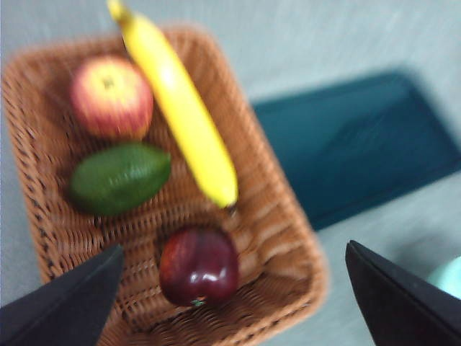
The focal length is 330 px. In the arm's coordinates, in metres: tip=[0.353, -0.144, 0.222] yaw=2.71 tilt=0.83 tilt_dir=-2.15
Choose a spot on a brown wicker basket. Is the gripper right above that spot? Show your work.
Brown wicker basket: at (32, 187)
Going straight down, the gripper lands at: (209, 293)
Error right in the image ≈ -0.136 m
Error up in the image ≈ 0.073 m
Image right, in the arm's axes = (cos(yaw), sin(yaw)) = (cos(2.71), sin(2.71)) = (-0.908, 0.418)
Image up, in the arm's axes = (-sin(yaw), cos(yaw)) = (-0.418, -0.908)
Move = error right · image right + error up · image up = -0.136 · (-0.908, 0.418) + 0.073 · (-0.418, -0.908) = (0.093, -0.123) m
New position = tip + move = (0.353, -0.144) + (0.093, -0.123) = (0.446, -0.267) m
Distance to move = √(0.093² + (-0.123)²) = 0.154 m
Lined up (within 0.02 m)? 0.154 ≥ 0.02, so no
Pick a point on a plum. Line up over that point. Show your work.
Plum: at (199, 264)
Going straight down, the gripper lands at: (209, 293)
Error right in the image ≈ -0.008 m
Error up in the image ≈ 0.018 m
Image right, in the arm's axes = (cos(yaw), sin(yaw)) = (cos(2.71), sin(2.71)) = (-0.908, 0.418)
Image up, in the arm's axes = (-sin(yaw), cos(yaw)) = (-0.418, -0.908)
Move = error right · image right + error up · image up = -0.008 · (-0.908, 0.418) + 0.018 · (-0.418, -0.908) = (0.000, -0.020) m
New position = tip + move = (0.353, -0.144) + (0.000, -0.020) = (0.353, -0.164) m
Distance to move = √(0.000² + (-0.020)²) = 0.02000 m
Lined up to begin with (within 0.02 m)? 0.02000 ≥ 0.02, so no
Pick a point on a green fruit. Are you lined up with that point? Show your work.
Green fruit: at (119, 179)
Going straight down, the gripper lands at: (209, 293)
Error right in the image ≈ -0.075 m
Error up in the image ≈ 0.084 m
Image right, in the arm's axes = (cos(yaw), sin(yaw)) = (cos(2.71), sin(2.71)) = (-0.908, 0.418)
Image up, in the arm's axes = (-sin(yaw), cos(yaw)) = (-0.418, -0.908)
Move = error right · image right + error up · image up = -0.075 · (-0.908, 0.418) + 0.084 · (-0.418, -0.908) = (0.033, -0.108) m
New position = tip + move = (0.353, -0.144) + (0.033, -0.108) = (0.386, -0.252) m
Distance to move = √(0.033² + (-0.108)²) = 0.113 m
Lined up (within 0.02 m)? 0.113 ≥ 0.02, so no
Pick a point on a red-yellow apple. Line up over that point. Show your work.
Red-yellow apple: at (112, 97)
Going straight down, the gripper lands at: (209, 293)
Error right in the image ≈ -0.086 m
Error up in the image ≈ 0.149 m
Image right, in the arm's axes = (cos(yaw), sin(yaw)) = (cos(2.71), sin(2.71)) = (-0.908, 0.418)
Image up, in the arm's axes = (-sin(yaw), cos(yaw)) = (-0.418, -0.908)
Move = error right · image right + error up · image up = -0.086 · (-0.908, 0.418) + 0.149 · (-0.418, -0.908) = (0.016, -0.171) m
New position = tip + move = (0.353, -0.144) + (0.016, -0.171) = (0.369, -0.315) m
Distance to move = √(0.016² + (-0.171)²) = 0.172 m
Lined up to begin with (within 0.02 m)? 0.172 ≥ 0.02, so no
